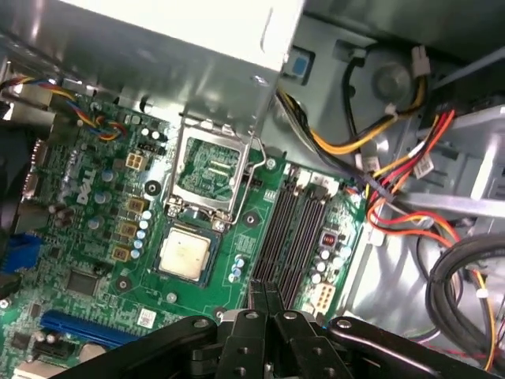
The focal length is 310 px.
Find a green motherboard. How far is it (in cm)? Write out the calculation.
Position in the image: (118, 268)
Opposite edges: (32, 234), (333, 313)
Apparent size = sqrt((333 - 32)^2 + (313 - 234)^2) = 311 px
True size: about 22.8 cm
Distance = focal length * true size / apparent size = 310 * 22.8 / 311 = 22.7 cm
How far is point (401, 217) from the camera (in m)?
0.21
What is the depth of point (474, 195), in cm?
23.5
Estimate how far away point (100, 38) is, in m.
0.11
